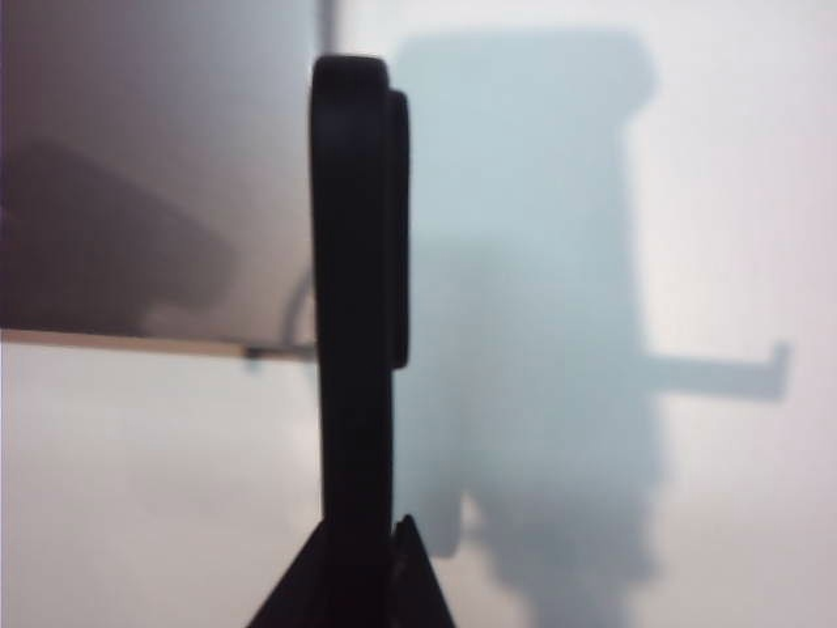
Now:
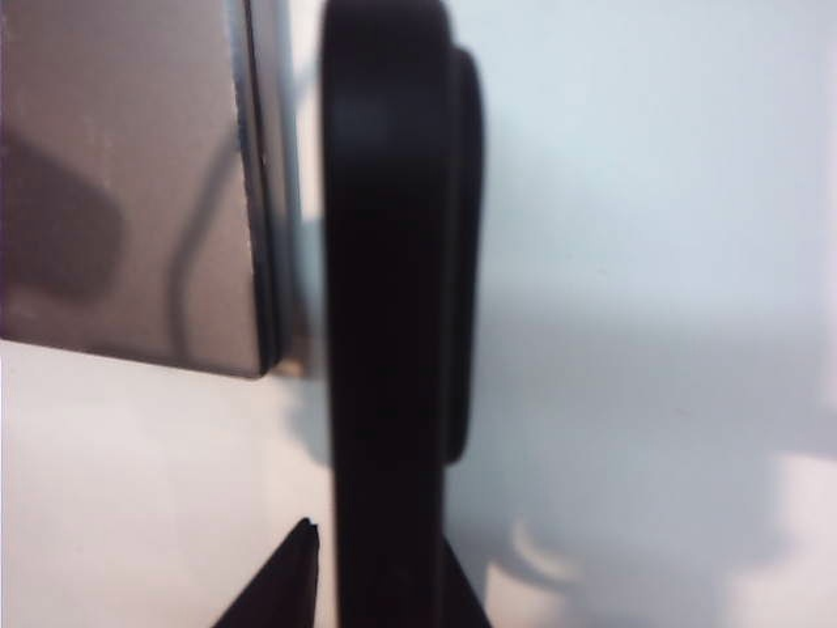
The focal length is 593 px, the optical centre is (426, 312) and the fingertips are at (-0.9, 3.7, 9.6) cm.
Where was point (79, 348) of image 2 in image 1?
[200, 341]
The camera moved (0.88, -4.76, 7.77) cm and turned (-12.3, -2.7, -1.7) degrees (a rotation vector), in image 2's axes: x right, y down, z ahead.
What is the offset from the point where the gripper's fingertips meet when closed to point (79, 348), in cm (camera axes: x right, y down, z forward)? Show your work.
Same point in image 1: (200, 341)
Lens distortion: small
Without the rotation = (200, 341) rotated by (12.3, 2.7, 1.7) degrees = (230, 207)
Shift in x = 230 - 79 = 151 px
Pixels from centre = 230 - 426 = -196 px
Depth = (focal length * move right - pixels from centre * move ahead) / shift = (593 * 0.88 - (-196) * 7.77) / 151 = (521.84 - (-1522.92)) / 151 = 2044.76 / 151 = 13.5 cm
Right of the camera = (x - centre x) * depth / focal length = (79 - 426) * 13.5 / 593 = -7.9 cm
Down from the camera = (y - centre y) * depth / focal length = (348 - 312) * 13.5 / 593 = 0.8 cm
From the fingertips = (right, down, depth) - fingertips = (-7.9, 0.8, 13.5) - (-0.9, 3.7, 9.6) = (-7.0, -2.9, 3.9) cm
Between the fingers? no
